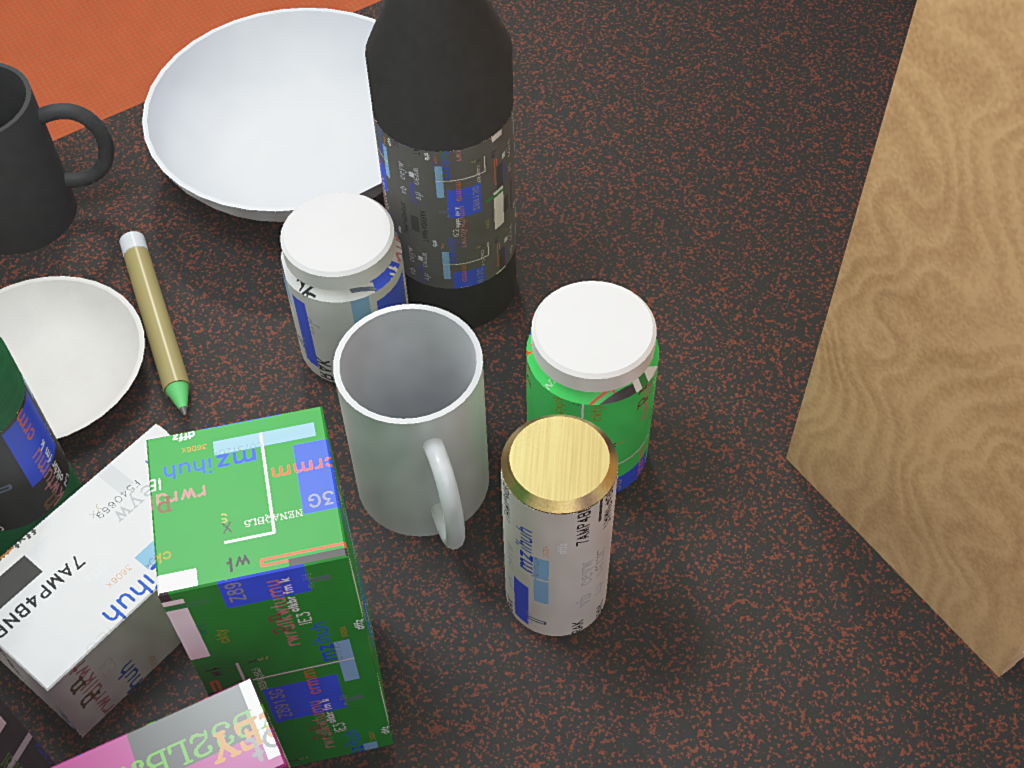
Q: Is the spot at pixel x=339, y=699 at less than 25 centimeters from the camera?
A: No
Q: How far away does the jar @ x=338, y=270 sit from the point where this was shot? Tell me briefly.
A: Its depth is about 69.8 centimeters.
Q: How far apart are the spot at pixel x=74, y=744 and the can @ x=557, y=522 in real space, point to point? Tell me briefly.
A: About 27.5 centimeters, straight-line.
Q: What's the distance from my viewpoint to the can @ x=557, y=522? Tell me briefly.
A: 58.3 centimeters or so.
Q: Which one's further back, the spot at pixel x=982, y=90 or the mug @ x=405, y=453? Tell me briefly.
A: The mug @ x=405, y=453, by depth.
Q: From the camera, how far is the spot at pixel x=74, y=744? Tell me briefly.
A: Close to 65.3 centimeters.
